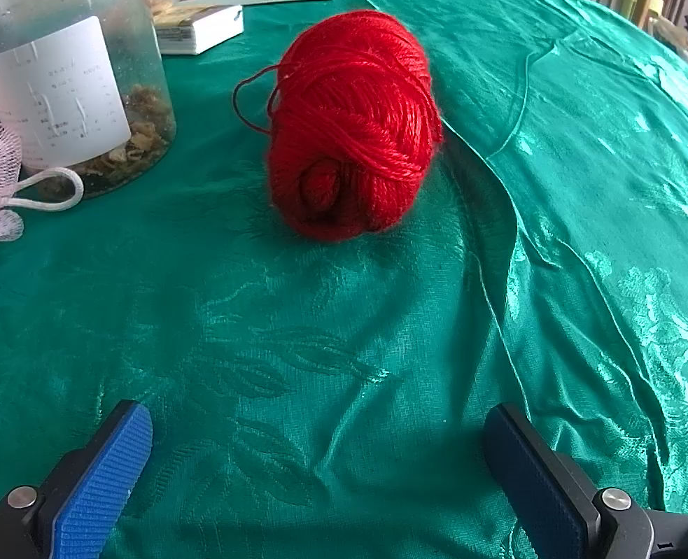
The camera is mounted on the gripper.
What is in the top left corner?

A clear jar with a white label

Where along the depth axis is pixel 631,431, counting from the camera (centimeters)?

11.0 cm

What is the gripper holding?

Nothing, it's empty

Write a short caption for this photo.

A ball of red yarn lies on a shiny green tablecloth in front of an open gripper.

